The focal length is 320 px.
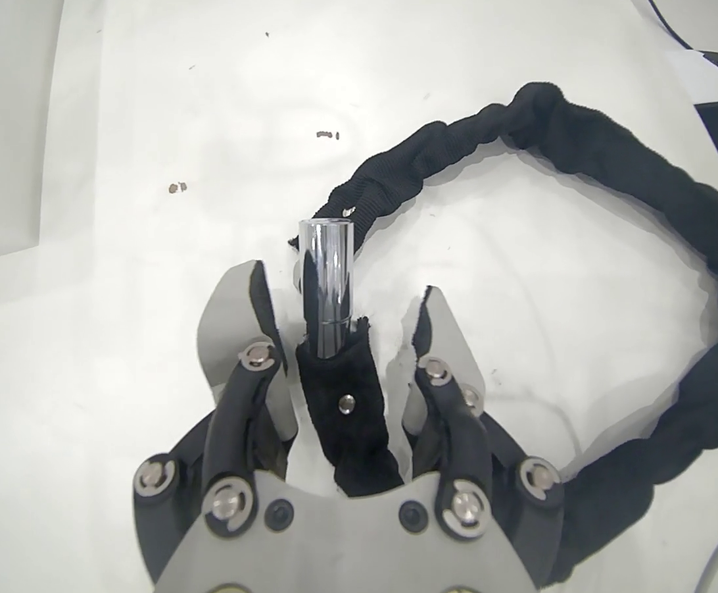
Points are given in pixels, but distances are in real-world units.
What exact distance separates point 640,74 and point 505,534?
24.2 cm

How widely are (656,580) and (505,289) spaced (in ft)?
0.44

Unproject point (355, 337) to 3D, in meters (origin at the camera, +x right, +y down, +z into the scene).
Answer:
(-0.001, 0.015, 0.111)

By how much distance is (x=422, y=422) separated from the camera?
8.2 centimetres

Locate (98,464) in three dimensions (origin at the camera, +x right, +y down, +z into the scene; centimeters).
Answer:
(-11.0, 7.1, 12.3)

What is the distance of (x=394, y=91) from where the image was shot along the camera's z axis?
0.533ft

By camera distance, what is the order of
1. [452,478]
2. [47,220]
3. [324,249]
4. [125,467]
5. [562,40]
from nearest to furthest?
[452,478] < [324,249] < [125,467] < [47,220] < [562,40]

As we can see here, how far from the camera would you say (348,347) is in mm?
109

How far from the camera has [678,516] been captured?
0.12 m

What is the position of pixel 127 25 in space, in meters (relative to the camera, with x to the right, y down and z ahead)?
(-0.143, -0.168, 0.174)

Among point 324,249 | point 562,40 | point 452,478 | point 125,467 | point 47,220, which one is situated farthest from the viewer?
point 562,40

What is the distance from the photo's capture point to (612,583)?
0.378ft

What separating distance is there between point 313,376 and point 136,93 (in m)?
0.19

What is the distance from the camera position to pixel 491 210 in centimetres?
14.9

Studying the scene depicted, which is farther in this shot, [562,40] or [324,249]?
[562,40]

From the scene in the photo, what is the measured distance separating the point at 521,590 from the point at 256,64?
227 mm

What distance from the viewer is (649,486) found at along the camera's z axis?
10.5 cm

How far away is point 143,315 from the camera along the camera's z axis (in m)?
0.14

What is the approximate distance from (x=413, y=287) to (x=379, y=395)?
5.1 centimetres

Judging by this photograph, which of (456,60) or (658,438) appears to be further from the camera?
(456,60)

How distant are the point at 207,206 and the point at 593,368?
0.622ft

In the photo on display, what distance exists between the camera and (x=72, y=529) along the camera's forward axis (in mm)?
118

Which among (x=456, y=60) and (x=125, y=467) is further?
(x=456, y=60)
